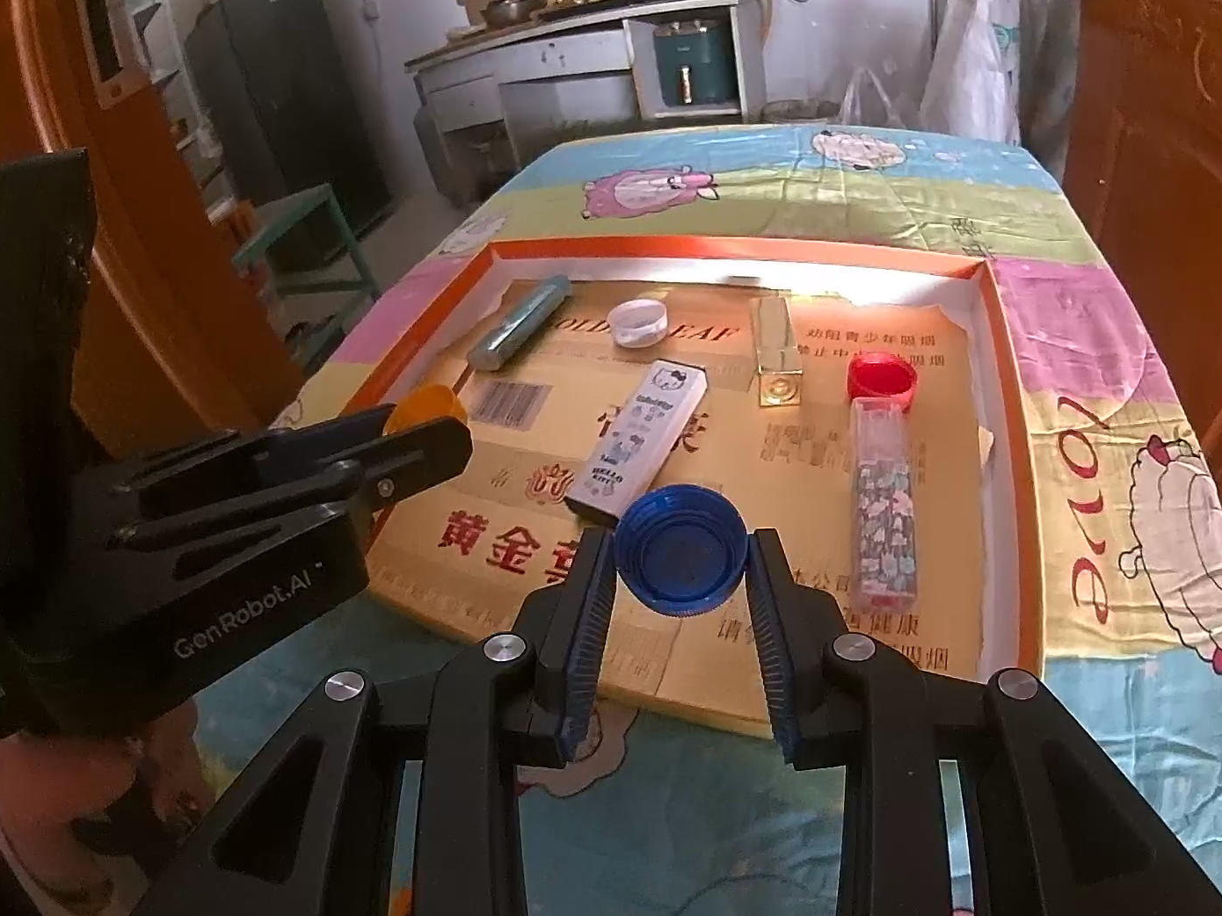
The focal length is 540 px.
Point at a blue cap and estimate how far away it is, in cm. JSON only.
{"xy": [682, 541], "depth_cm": 12.1}
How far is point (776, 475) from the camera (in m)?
0.21
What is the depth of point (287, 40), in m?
1.51
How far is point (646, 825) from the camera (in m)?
0.13
